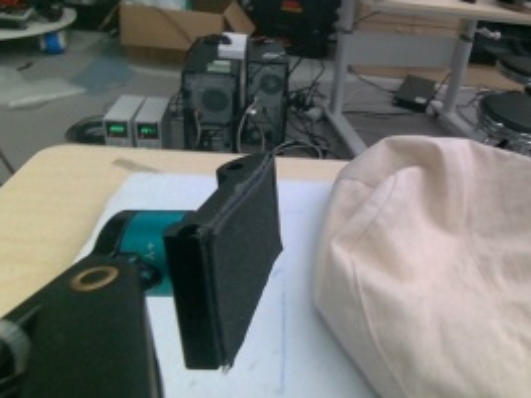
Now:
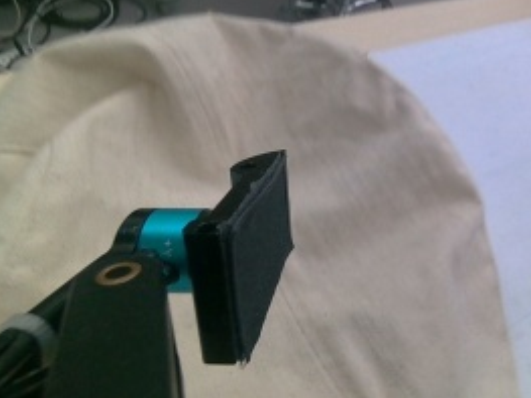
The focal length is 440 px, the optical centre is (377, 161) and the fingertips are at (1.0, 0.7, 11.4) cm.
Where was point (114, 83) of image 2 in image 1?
[409, 163]
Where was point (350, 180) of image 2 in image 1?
out of view
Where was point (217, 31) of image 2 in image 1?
[469, 147]
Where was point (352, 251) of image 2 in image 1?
out of view
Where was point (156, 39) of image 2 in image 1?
[442, 143]
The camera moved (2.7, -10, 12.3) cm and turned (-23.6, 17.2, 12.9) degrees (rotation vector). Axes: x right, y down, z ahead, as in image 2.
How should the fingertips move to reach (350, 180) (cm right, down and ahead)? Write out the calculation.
Same point in image 1: out of view, so can't triangulate
Depth by eye ≈ 19.6 cm
Right of the camera = (x − centre x) × depth / focal length = (350 − 377) × 19.6 / 440 = -1.2 cm
Down from the camera = (y − centre y) × depth / focal length = (180 − 161) × 19.6 / 440 = 0.8 cm
Offset = (right, down, depth) − fingertips = (-1.2, 0.8, 19.6) − (1.0, 0.7, 11.4) = (-2.2, 0.1, 8.2) cm
Between the fingers? no
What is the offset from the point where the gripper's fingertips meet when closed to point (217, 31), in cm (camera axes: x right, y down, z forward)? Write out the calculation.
Same point in image 1: (469, 147)
Lens distortion: small
With the camera's turn undone = (469, 147) rotated by (23.6, -17.2, -12.9) degrees = (309, -53)
Shift in x = 309 − 217 = 92 px
Pixels from centre = 309 − 377 = -68 px
Depth = (focal length × move right − pixels from centre × move ahead) / shift = (440 × 2.7 − (-68) × 12.3) / 92 = (1188 − (-836.4)) / 92 = 2024.4 / 92 = 22.0 cm
Right of the camera = (x − centre x) × depth / focal length = (217 − 377) × 22.0 / 440 = -8.0 cm
Down from the camera = (y − centre y) × depth / focal length = (31 − 161) × 22.0 / 440 = -6.5 cm
Offset = (right, down, depth) − fingertips = (-8.0, -6.5, 22.0) − (1.0, 0.7, 11.4) = (-9.0, -7.2, 10.6) cm
Between the fingers? no
